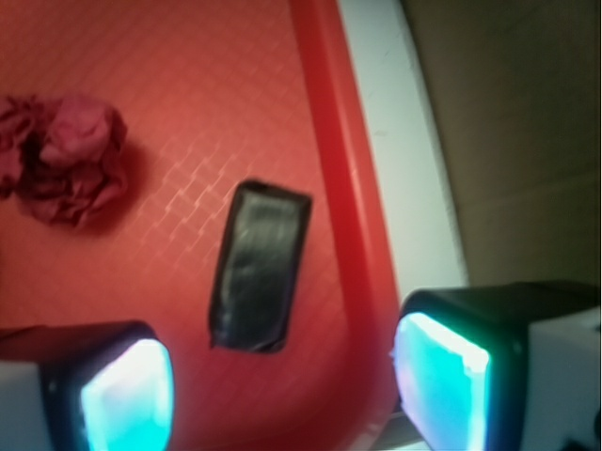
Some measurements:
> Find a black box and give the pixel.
(261, 267)
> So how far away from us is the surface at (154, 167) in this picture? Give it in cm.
12.1
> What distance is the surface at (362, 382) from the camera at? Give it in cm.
11.6
